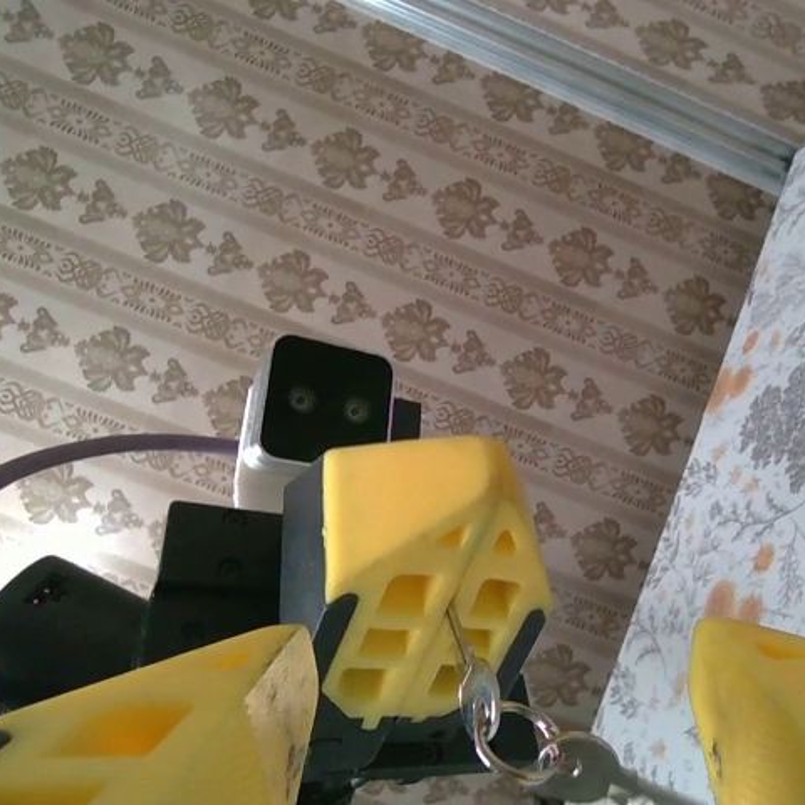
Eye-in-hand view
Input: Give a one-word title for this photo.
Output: Robotics
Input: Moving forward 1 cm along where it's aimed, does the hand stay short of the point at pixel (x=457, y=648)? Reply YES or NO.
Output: YES.
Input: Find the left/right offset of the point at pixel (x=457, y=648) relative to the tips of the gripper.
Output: 0.9 cm left, roughly.
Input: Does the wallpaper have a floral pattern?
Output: Yes, it has flowers on it.
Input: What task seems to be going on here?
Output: Handling a small metal item with rings
